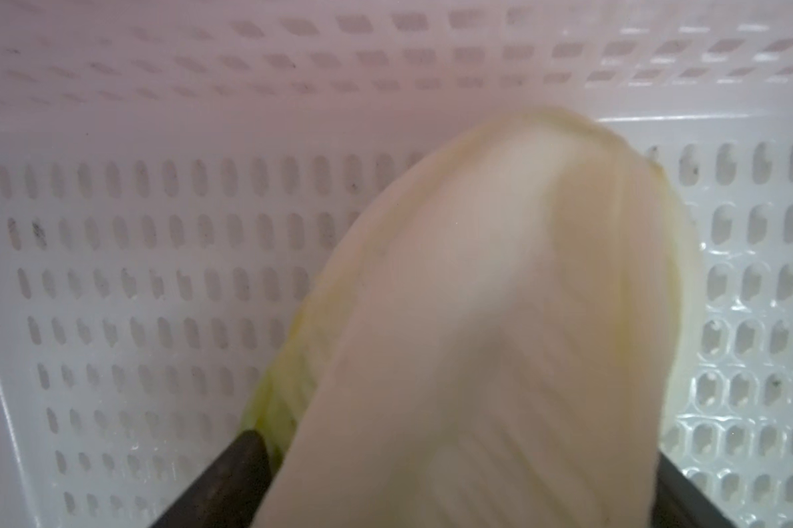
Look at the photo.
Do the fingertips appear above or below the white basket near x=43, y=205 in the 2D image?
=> Below
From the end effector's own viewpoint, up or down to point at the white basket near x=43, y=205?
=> Up
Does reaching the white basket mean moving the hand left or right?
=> Left
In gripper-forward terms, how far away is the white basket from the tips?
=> 2.7 inches
